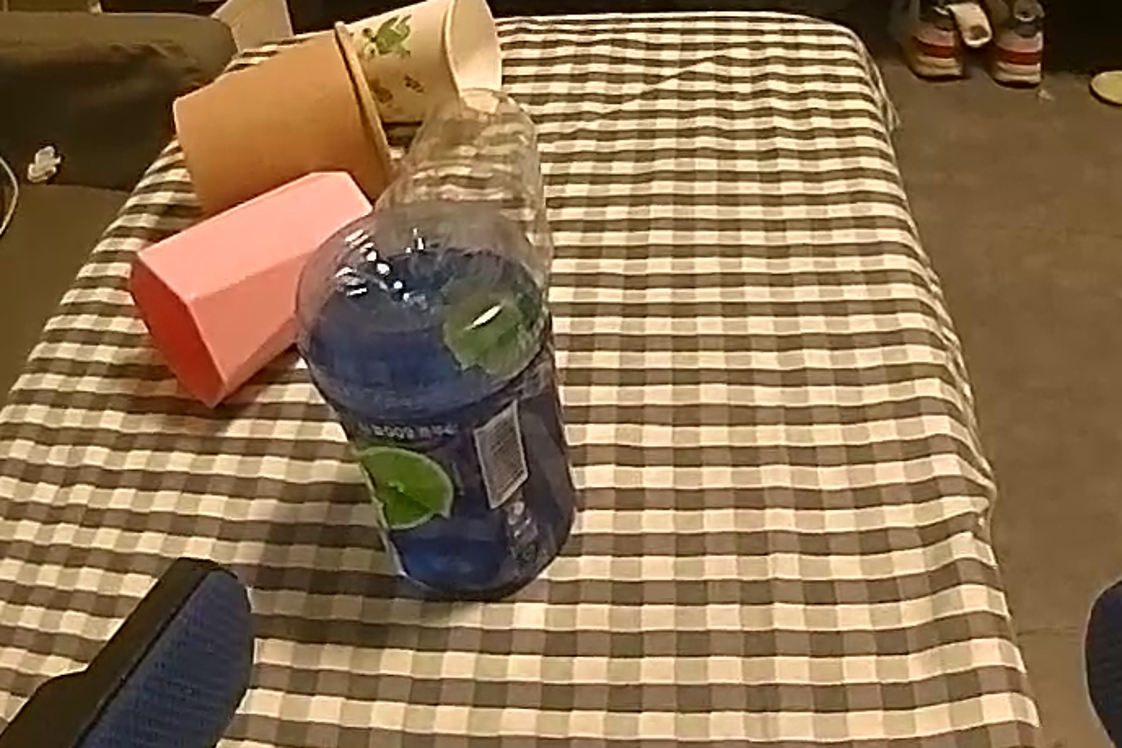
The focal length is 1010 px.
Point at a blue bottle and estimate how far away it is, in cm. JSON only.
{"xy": [416, 310], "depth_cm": 25.6}
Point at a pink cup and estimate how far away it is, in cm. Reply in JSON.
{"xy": [207, 287], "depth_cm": 33.9}
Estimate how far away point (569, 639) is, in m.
0.295
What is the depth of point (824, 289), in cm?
41.5
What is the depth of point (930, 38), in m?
1.545
